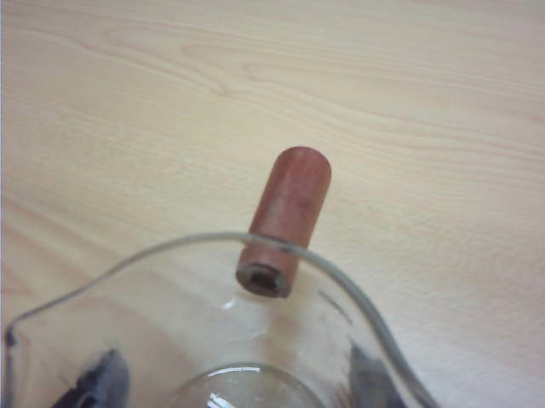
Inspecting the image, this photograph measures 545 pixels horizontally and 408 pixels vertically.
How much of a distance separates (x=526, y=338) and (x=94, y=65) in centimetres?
26.3

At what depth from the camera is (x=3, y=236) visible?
149mm

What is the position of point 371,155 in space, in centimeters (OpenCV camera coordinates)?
(4.4, -2.2, 18.1)

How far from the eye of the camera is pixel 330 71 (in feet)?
0.78

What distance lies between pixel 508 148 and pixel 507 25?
0.16m

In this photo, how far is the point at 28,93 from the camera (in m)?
0.22

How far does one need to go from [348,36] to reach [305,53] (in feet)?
0.13

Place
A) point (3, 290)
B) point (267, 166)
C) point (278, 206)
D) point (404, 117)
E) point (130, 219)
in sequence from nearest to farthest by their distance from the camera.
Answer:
point (278, 206), point (3, 290), point (130, 219), point (267, 166), point (404, 117)

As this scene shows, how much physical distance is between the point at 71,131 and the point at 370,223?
15.3 centimetres

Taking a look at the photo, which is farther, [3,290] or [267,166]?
[267,166]

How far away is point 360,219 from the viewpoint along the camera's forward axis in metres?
0.15

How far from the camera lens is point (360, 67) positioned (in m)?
0.24

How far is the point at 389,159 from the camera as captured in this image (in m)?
0.18

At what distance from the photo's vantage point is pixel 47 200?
162 mm

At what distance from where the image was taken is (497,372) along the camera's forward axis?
0.11m

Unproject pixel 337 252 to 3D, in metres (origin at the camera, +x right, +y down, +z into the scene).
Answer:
(0.022, 0.018, 0.142)

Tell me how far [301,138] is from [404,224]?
0.07 metres

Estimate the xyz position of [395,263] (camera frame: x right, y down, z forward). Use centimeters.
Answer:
(4.2, 2.2, 13.8)

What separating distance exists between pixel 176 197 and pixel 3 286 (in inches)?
2.64

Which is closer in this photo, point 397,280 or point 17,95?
point 397,280

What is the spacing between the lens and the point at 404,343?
0.12 meters

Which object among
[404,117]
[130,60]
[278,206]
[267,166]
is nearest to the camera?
[278,206]

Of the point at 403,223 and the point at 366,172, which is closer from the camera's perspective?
the point at 403,223
